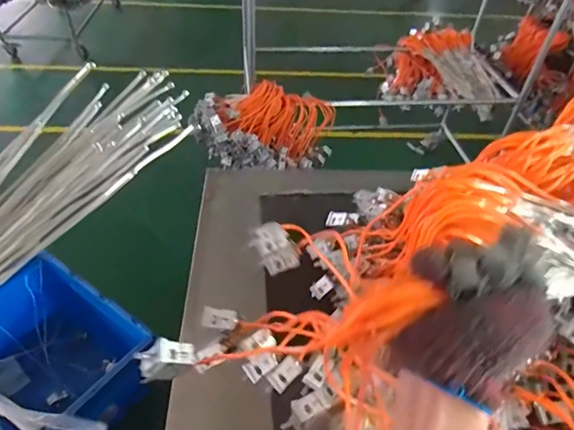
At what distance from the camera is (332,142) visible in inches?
85.03

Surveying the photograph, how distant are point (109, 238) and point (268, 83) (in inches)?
35.92

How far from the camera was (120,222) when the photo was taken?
5.750 feet

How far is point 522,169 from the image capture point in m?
0.55

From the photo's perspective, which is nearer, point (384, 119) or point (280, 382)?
point (280, 382)

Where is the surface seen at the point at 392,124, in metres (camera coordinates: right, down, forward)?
(0.531, -0.457, 2.149)

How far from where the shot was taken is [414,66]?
201.8cm

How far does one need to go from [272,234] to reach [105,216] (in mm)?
1376

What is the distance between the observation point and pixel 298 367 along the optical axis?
0.51 m

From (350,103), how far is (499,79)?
0.74 m

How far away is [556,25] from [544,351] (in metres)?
1.41

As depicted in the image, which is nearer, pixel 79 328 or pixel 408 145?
pixel 79 328

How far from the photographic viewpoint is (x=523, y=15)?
2.23 meters

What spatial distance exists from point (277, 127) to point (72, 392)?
3.490 ft

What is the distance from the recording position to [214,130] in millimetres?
1429

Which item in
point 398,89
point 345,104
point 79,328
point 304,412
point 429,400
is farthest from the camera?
point 398,89

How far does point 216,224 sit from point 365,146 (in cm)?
147.7

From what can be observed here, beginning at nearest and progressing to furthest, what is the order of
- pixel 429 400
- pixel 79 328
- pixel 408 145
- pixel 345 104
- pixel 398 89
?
pixel 429 400 < pixel 79 328 < pixel 345 104 < pixel 398 89 < pixel 408 145

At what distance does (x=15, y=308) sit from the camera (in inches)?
49.46

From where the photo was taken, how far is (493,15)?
2.27 m

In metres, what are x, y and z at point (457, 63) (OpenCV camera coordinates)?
(0.769, -0.684, 1.920)

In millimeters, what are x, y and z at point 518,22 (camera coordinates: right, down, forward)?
(1224, -1018, 2248)
